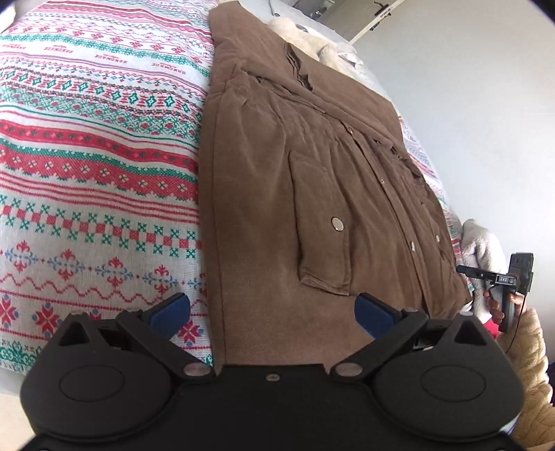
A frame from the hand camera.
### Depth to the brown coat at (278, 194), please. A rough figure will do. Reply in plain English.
The camera sees the brown coat at (278, 194) at a depth of 213 mm.

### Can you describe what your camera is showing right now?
A brown garment with a pocket is spread out on a red, green and white patterned cover, with my black gripper in the foreground.

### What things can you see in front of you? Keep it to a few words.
Brown garment, patterned cover, black gripper fingers

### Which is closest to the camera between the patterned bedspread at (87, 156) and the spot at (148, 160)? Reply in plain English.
In the comparison between the patterned bedspread at (87, 156) and the spot at (148, 160), the closer to the camera is the patterned bedspread at (87, 156).

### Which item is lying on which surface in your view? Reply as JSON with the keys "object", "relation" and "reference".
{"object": "brown garment", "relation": "on", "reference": "patterned cover"}

